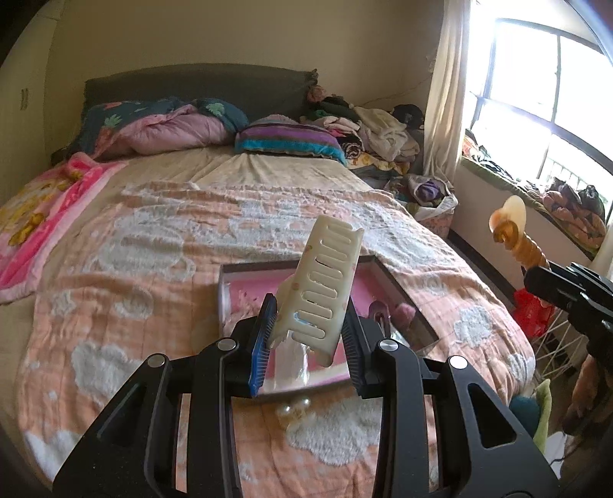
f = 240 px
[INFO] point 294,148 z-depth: 117.1 cm
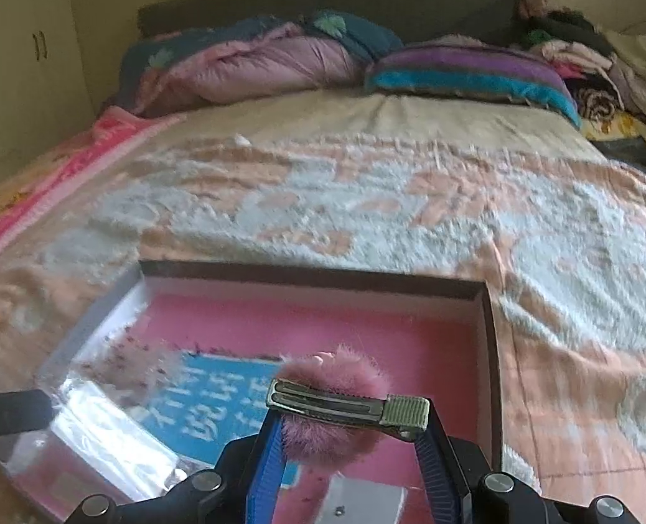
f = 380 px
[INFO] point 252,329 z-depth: 28.4 cm
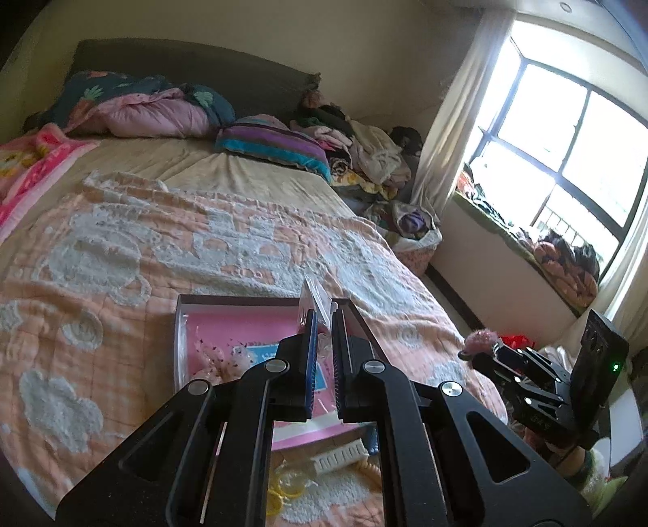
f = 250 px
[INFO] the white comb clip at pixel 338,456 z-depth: 22.1 cm
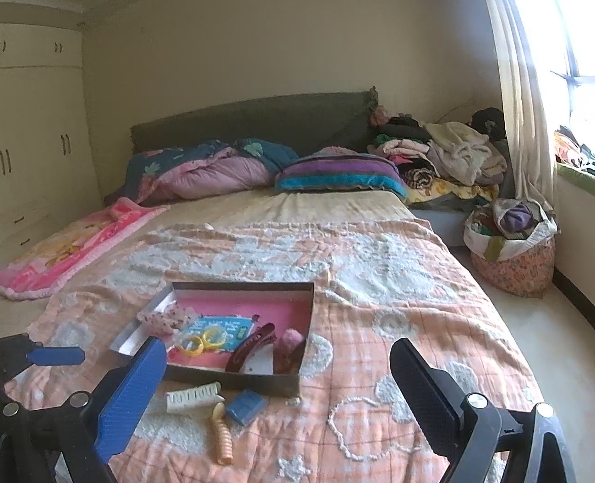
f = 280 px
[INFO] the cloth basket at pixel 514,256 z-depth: 108.8 cm
